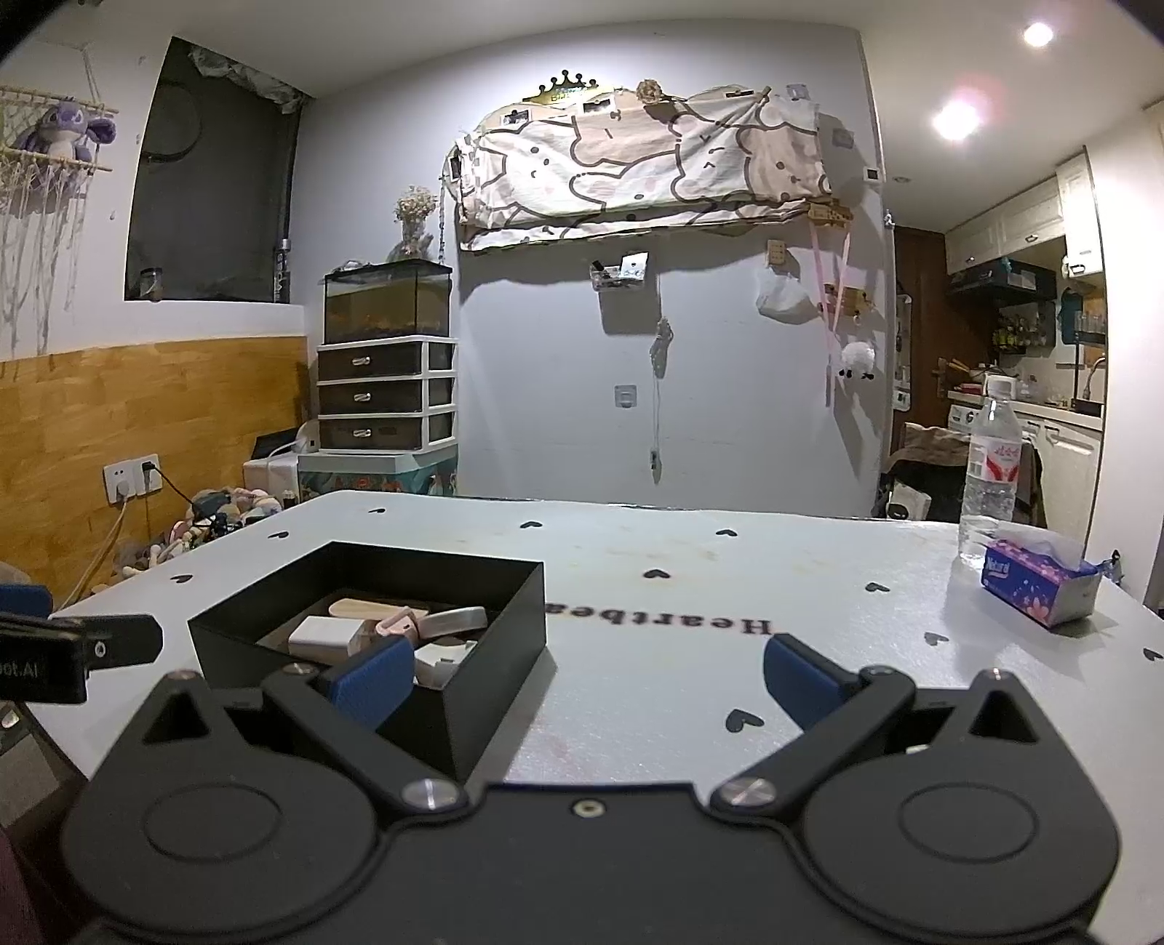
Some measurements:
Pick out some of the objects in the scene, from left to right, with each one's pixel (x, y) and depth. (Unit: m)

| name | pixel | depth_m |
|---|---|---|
| black open box | [238, 641] | 0.256 |
| white power adapter | [329, 640] | 0.340 |
| white drawer unit | [396, 395] | 1.247 |
| gold crown decoration | [559, 91] | 1.161 |
| cartoon print cloth | [614, 163] | 1.169 |
| white plastic bag | [780, 296] | 1.190 |
| white drawer unit | [975, 242] | 2.259 |
| clear plastic bottle | [991, 485] | 0.510 |
| black range hood | [1002, 282] | 2.110 |
| purple tissue pack | [1053, 594] | 0.362 |

